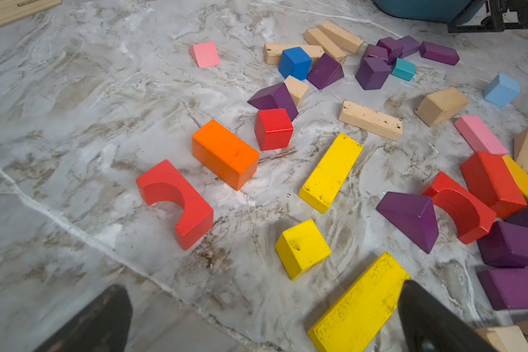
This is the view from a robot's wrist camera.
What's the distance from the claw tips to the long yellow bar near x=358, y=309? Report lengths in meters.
My estimate: 0.127 m.

